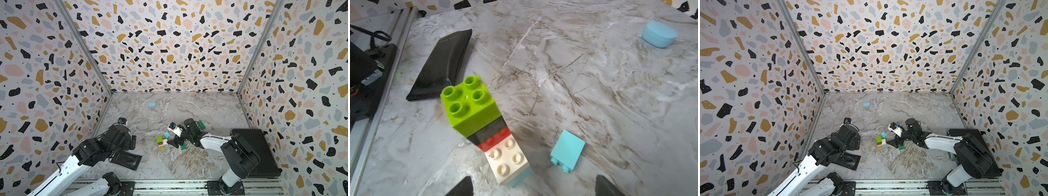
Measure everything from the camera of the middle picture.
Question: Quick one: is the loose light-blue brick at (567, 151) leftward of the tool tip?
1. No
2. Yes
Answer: 1.

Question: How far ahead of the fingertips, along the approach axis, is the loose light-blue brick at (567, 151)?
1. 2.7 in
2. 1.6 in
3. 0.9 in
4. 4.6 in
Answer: 1.

